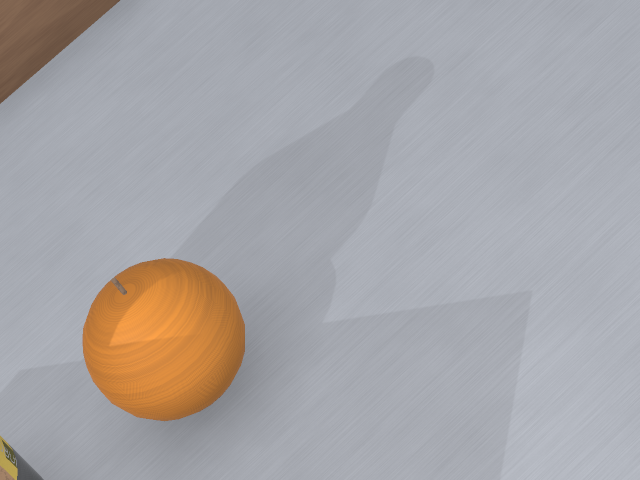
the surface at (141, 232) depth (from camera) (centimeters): 100.4
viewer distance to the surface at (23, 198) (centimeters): 108.2
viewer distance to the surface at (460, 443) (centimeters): 79.2
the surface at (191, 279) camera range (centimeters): 85.4
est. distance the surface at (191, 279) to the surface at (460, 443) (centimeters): 15.4
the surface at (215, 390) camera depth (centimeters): 85.7
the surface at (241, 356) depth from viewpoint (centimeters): 86.8
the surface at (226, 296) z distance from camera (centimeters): 86.3
